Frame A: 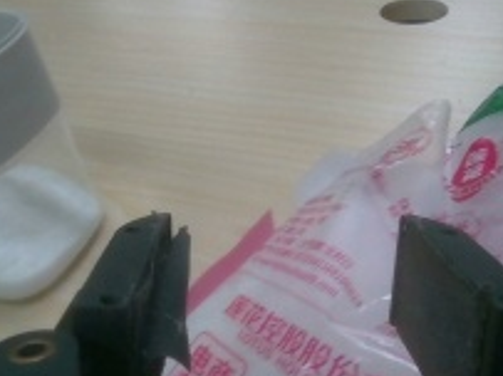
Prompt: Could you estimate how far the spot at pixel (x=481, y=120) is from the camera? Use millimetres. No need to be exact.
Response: As far as I can tell, the spot at pixel (x=481, y=120) is 217mm from the camera.

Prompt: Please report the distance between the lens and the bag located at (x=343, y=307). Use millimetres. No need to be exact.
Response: Seen from the camera, the bag located at (x=343, y=307) lies at a depth of 146mm.

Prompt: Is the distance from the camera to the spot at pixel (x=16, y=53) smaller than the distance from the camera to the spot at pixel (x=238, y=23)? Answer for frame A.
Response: Yes.

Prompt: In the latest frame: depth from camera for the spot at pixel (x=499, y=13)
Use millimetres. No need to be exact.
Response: The spot at pixel (x=499, y=13) sits 397mm from the camera.

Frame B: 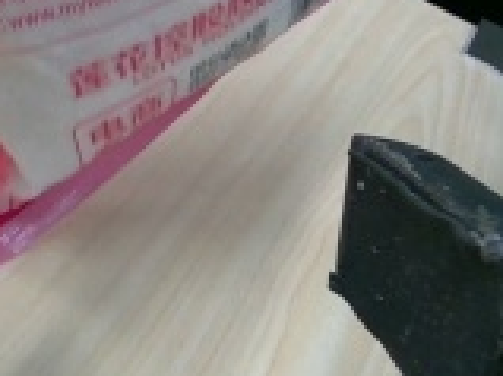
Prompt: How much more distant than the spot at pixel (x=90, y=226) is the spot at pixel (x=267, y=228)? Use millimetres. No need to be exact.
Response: The distance from the camera to the spot at pixel (x=267, y=228) exceeds that to the spot at pixel (x=90, y=226) by 29mm.

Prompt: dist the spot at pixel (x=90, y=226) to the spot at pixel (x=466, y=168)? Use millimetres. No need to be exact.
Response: The actual distance between the spot at pixel (x=90, y=226) and the spot at pixel (x=466, y=168) is close to 156mm.

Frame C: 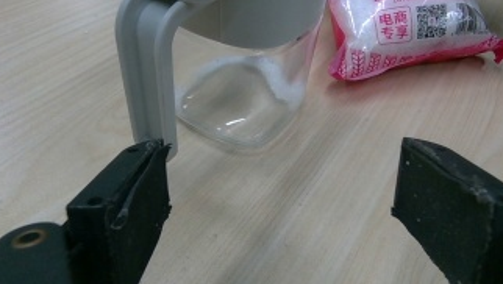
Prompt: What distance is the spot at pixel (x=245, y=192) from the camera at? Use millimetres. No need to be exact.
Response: The spot at pixel (x=245, y=192) is at a depth of 175mm.

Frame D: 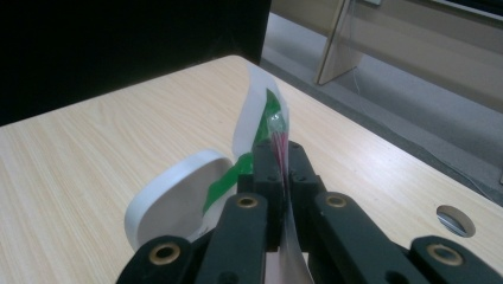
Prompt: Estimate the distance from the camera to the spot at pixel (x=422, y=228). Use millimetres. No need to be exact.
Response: The spot at pixel (x=422, y=228) sits 341mm from the camera.

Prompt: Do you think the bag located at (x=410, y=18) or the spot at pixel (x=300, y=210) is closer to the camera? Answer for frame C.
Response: Between the bag located at (x=410, y=18) and the spot at pixel (x=300, y=210), the lens is nearest to the spot at pixel (x=300, y=210).

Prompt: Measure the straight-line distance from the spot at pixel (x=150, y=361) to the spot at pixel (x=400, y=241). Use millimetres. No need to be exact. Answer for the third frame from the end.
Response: Going straight from the spot at pixel (x=150, y=361) to the spot at pixel (x=400, y=241) covers 86mm.

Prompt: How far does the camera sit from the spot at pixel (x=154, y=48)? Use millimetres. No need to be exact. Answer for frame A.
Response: The range from the camera to the spot at pixel (x=154, y=48) is 426mm.

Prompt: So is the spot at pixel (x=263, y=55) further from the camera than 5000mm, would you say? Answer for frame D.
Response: No.

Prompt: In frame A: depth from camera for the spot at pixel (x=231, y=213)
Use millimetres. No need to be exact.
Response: The spot at pixel (x=231, y=213) is at a depth of 265mm.

